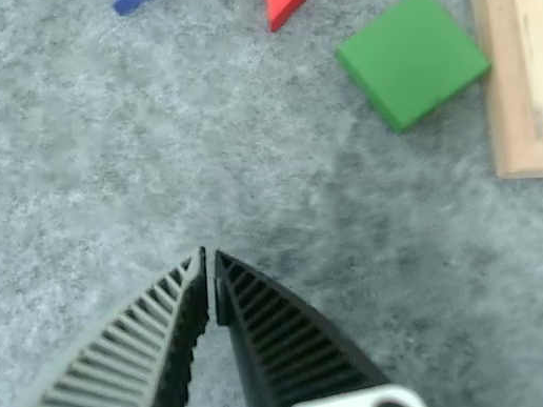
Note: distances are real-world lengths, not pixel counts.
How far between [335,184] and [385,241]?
0.024 meters

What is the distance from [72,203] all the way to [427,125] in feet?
0.386

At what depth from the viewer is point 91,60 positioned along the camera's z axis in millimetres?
162

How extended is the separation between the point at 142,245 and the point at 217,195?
0.029 m

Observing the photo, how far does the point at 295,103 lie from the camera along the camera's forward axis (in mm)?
158

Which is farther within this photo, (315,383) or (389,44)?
(389,44)

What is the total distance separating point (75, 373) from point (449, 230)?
114 mm

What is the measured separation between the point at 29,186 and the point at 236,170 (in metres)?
0.069

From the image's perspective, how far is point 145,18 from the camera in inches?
6.43

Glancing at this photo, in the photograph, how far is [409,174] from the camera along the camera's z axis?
15.4 cm

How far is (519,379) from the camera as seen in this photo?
14.5cm

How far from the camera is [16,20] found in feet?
0.543

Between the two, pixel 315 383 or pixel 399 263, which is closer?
pixel 315 383

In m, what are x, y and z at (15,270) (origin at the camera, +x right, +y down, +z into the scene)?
(-0.082, 0.022, 0.150)

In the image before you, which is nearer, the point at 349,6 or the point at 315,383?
the point at 315,383

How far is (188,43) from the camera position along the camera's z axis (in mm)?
162

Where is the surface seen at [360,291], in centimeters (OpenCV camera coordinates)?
(2.7, 2.7, 14.8)

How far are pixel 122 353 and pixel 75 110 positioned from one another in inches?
3.96

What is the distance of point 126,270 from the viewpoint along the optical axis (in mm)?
150

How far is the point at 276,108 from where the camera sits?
0.519ft

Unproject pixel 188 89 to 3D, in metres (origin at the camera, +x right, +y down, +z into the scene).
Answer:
(-0.028, -0.038, 0.160)
